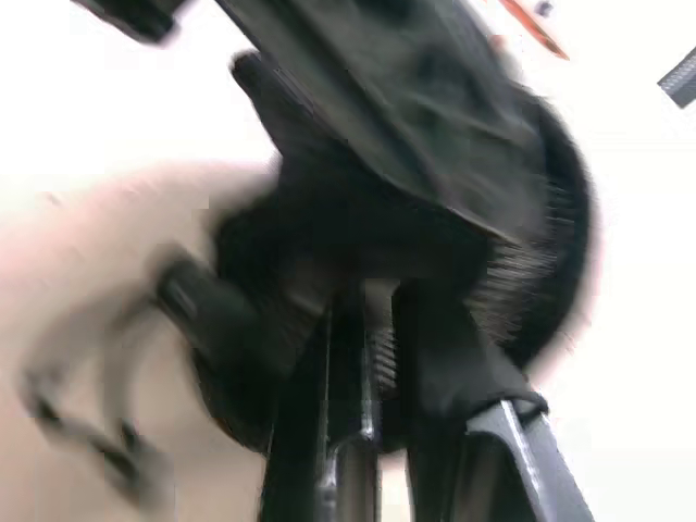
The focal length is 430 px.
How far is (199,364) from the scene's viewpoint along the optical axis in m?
0.09

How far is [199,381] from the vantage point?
9.4cm

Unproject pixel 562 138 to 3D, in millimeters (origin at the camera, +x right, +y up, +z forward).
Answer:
(48, 27, 93)

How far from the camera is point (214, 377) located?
90 mm

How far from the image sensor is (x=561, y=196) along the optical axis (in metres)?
0.09

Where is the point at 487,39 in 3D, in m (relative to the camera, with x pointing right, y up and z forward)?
(0.028, 0.042, 0.081)

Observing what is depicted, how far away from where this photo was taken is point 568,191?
0.301 feet

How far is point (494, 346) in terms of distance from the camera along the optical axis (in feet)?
0.23

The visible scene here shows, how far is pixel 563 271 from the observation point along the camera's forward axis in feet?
0.30

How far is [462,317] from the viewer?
75 millimetres

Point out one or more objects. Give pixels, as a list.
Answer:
- black fabric [359,218]
